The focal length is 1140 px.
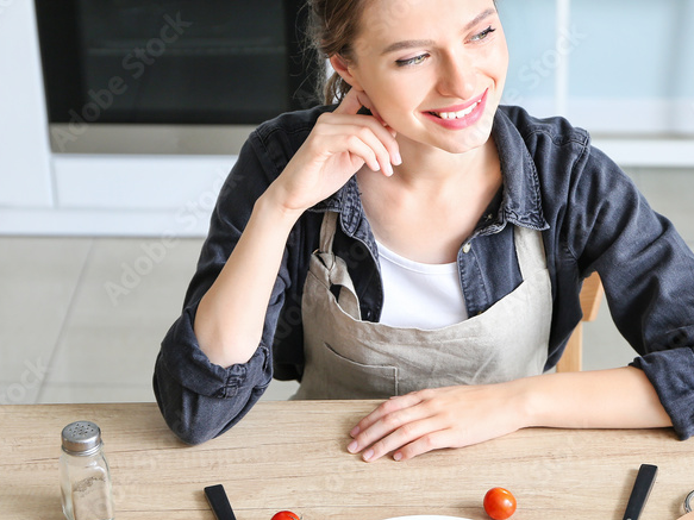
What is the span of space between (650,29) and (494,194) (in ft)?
8.24

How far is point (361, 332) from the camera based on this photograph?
154 cm

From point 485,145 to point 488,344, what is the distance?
0.89 ft

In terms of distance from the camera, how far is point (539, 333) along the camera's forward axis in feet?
5.27

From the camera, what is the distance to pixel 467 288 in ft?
5.04

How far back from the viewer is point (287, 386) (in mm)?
2850

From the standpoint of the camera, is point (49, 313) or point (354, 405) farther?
point (49, 313)

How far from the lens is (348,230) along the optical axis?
1.52m

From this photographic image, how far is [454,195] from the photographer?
1.55 m

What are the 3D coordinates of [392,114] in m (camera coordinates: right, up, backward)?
(0.06, 0.18, -1.41)

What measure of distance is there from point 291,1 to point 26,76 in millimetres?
765

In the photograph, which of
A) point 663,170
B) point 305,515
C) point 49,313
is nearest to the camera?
point 305,515

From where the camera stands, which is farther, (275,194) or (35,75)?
(35,75)

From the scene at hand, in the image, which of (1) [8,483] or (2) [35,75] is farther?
(2) [35,75]

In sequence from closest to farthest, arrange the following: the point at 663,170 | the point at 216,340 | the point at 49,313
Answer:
1. the point at 216,340
2. the point at 49,313
3. the point at 663,170

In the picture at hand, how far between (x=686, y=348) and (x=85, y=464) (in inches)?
27.7

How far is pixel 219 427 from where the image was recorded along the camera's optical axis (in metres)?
1.31

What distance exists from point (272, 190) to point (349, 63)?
207 mm

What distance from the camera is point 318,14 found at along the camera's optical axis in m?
1.51

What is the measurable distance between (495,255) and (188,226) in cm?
204

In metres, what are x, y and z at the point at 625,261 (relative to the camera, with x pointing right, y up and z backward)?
(0.36, 0.00, -1.46)

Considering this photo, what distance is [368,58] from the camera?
140 centimetres

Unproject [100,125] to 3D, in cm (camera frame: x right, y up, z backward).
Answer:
(-70, 38, -331)
